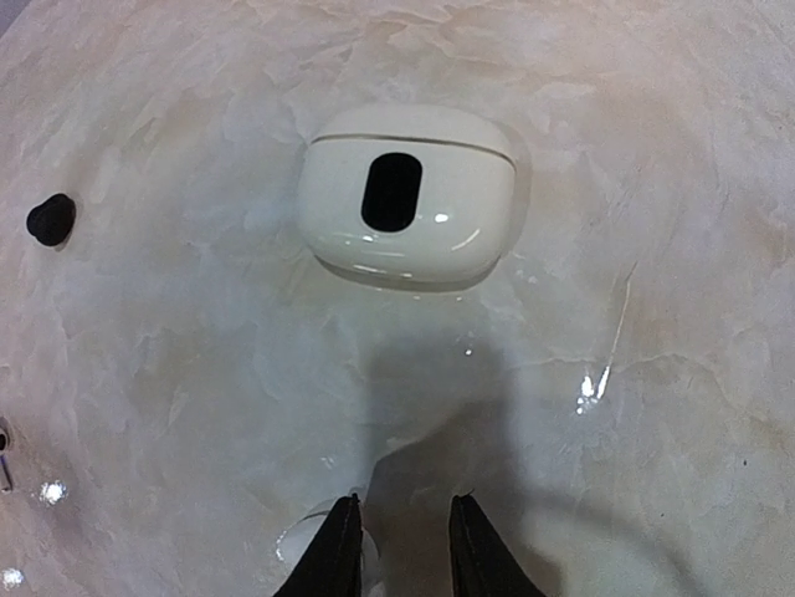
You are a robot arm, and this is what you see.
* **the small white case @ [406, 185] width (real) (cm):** 5.0
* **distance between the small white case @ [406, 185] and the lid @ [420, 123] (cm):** 1.7
